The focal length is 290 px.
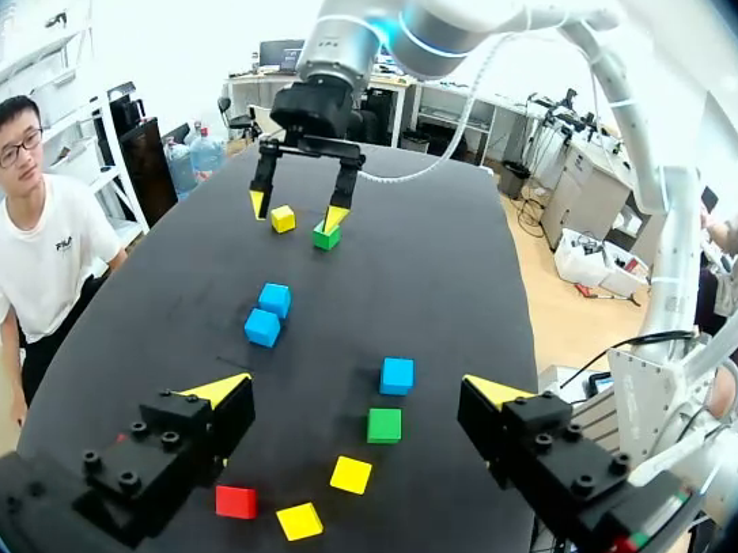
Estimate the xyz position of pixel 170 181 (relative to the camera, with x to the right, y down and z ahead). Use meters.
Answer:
(-1.381, -0.670, 1.570)

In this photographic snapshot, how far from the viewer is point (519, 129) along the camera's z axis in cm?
224.4

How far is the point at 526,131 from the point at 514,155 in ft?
1.014

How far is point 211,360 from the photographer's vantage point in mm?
290

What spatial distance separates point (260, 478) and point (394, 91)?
8.382ft

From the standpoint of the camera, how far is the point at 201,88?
72.70 inches

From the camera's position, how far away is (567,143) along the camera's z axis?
1.567 m

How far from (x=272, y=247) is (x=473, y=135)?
278.8 cm

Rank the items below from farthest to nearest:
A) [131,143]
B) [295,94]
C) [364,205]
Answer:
[131,143]
[364,205]
[295,94]

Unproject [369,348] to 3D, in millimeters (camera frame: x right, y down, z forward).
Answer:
(0, 85, 329)

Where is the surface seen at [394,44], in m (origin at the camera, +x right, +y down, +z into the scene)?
(0.037, -0.298, 0.277)

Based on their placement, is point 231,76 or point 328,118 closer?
point 328,118

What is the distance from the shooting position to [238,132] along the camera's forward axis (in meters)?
2.468

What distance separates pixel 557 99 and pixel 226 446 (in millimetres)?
3199

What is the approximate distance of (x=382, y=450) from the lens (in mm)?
248

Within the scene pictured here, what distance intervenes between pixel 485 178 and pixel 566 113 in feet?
5.417

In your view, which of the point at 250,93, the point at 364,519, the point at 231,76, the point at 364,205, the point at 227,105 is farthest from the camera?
the point at 250,93

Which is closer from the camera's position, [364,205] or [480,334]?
[480,334]

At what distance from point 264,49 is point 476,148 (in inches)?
96.44

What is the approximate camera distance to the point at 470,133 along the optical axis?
2517 millimetres

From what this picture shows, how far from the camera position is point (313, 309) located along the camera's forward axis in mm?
359

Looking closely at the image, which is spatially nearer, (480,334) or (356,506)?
(356,506)

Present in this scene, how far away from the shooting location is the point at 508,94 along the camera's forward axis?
7.003ft
